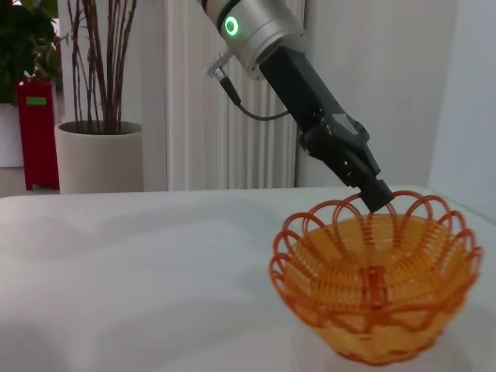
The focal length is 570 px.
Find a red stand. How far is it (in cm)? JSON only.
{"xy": [34, 93], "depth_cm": 267.7}
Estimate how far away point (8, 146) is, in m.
3.01
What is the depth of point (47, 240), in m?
0.55
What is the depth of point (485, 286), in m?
0.51
